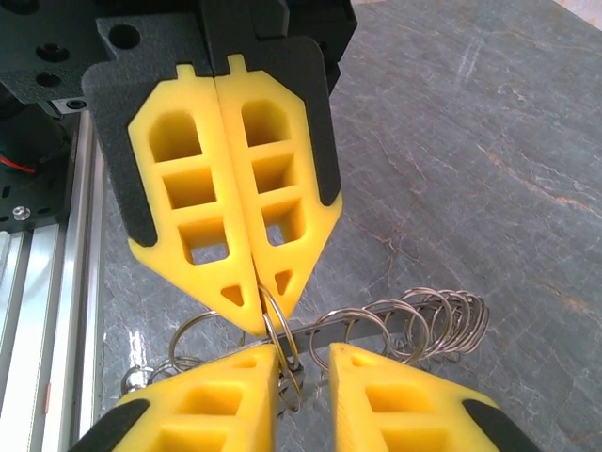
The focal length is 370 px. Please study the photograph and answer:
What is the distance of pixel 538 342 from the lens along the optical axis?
0.270m

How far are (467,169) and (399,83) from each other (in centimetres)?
15.9

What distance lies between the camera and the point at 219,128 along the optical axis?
0.083 meters

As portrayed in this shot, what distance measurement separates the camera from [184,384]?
0.069 metres

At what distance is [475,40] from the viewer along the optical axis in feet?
1.740

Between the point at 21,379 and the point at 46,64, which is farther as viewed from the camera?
the point at 21,379

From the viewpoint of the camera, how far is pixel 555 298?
29.0 centimetres

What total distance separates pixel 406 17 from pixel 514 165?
0.332 metres

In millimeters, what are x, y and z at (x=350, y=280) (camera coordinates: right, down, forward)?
(37, 47, 302)

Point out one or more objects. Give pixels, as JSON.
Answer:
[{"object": "keyring", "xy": [425, 318]}]

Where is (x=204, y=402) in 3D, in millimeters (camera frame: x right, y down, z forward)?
(-20, 35, 72)

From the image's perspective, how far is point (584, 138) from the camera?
1.322 ft

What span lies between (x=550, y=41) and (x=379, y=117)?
32.0 centimetres

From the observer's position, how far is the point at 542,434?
0.235m

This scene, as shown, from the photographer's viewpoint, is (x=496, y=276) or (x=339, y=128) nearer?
(x=496, y=276)

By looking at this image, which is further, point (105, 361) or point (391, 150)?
point (391, 150)

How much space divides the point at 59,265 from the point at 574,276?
0.434 metres

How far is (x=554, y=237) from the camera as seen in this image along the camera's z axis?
325 millimetres
